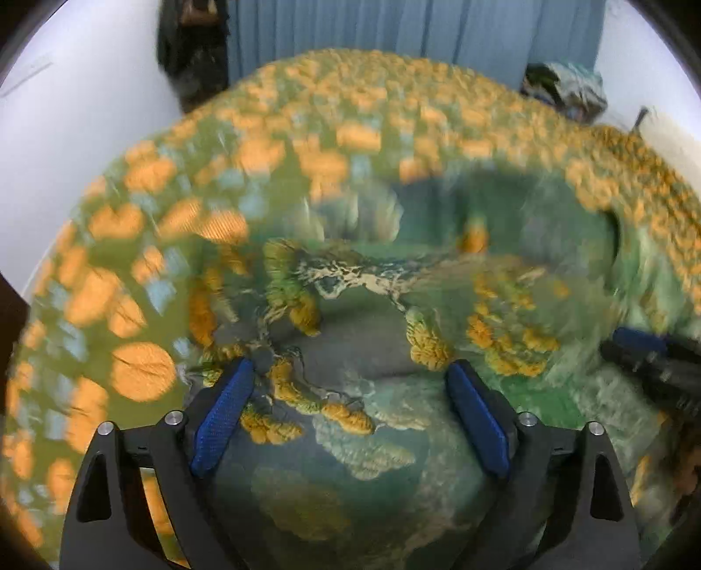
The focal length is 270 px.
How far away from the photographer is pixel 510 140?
34.2 cm

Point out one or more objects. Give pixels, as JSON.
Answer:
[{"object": "garment", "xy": [363, 307]}, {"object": "white wall", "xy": [79, 131]}]

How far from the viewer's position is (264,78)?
0.419m

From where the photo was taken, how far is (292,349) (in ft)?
0.379

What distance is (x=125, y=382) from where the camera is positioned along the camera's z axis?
9.5 centimetres

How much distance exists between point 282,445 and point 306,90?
1.791 ft

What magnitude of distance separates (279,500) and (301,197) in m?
0.180

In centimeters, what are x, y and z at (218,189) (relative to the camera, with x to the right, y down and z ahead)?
(-10.4, -8.1, 19.1)

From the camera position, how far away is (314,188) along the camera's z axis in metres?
0.191

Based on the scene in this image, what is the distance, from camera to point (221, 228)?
0.163m

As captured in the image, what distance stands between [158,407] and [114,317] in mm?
73

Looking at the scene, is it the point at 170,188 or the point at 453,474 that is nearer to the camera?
the point at 453,474

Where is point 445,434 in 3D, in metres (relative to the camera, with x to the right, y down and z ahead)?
(0.037, 0.055, 0.087)

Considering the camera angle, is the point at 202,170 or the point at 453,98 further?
the point at 453,98

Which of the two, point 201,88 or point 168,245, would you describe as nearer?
point 168,245

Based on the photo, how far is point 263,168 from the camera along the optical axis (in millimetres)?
209

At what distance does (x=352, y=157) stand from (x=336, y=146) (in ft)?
0.089

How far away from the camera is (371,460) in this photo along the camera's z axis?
83 mm
